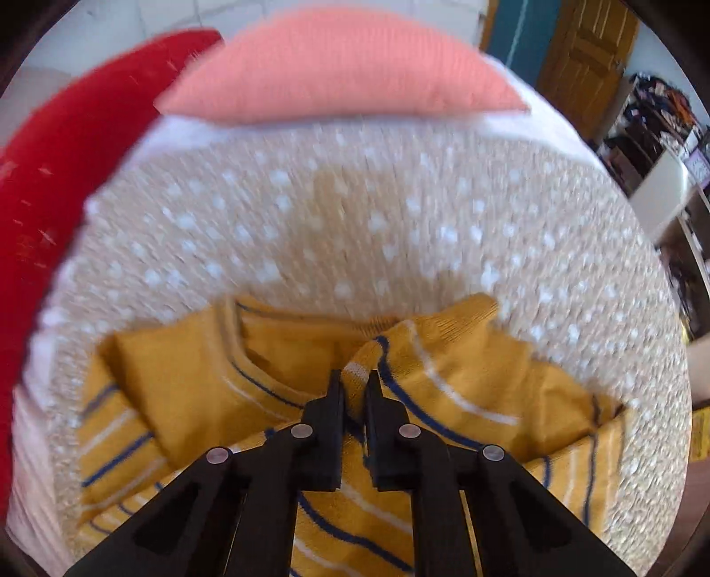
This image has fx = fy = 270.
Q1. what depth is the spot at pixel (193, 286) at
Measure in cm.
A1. About 20.4 cm.

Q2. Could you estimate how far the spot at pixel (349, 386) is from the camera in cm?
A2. Roughly 11.4 cm from the viewpoint.

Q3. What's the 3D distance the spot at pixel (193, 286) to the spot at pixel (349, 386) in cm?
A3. 16.7 cm or so.

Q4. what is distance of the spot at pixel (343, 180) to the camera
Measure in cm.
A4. I'd estimate 25.2 cm.

